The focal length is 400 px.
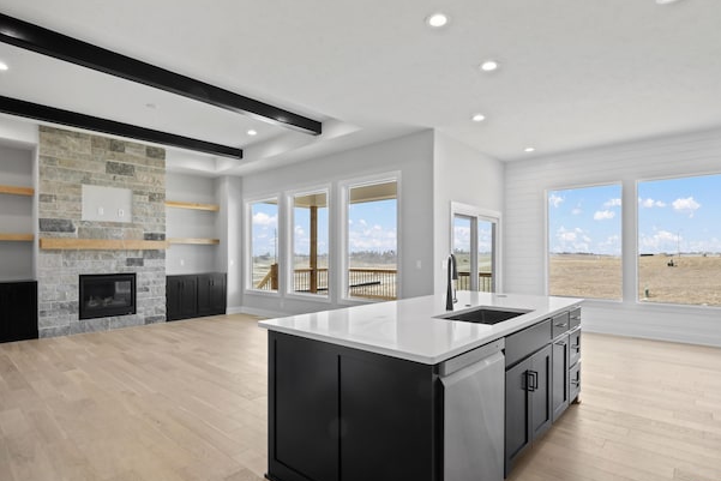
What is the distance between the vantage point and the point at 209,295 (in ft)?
26.7

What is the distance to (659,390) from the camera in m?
3.68

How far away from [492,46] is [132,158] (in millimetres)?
6368

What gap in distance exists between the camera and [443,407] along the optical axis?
1.59 meters

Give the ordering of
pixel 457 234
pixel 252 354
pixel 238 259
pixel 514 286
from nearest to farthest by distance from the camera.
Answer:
pixel 252 354
pixel 457 234
pixel 514 286
pixel 238 259

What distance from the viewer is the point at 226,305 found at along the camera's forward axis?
27.5ft

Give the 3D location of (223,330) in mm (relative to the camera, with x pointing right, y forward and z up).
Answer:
(-2270, 6626, -1498)

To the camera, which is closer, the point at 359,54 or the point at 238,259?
the point at 359,54

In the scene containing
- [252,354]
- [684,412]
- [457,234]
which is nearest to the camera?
[684,412]

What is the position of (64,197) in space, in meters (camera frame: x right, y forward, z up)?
(-4.66, 6.32, 0.68)

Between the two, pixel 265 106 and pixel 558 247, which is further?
pixel 558 247

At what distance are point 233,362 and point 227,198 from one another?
479 cm

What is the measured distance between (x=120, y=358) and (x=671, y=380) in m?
6.13

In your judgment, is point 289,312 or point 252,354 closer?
point 252,354

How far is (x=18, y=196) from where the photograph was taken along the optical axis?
6.56 metres

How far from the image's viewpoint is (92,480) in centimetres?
228

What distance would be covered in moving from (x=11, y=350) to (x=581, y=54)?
24.4 ft

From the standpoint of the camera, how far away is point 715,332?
17.6 feet

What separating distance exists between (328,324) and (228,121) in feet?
15.6

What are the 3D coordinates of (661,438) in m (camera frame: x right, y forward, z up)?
(2.10, 2.74, -1.38)

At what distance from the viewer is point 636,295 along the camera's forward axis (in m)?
5.99

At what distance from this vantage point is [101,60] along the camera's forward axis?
143 inches

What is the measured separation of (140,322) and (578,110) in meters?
7.56
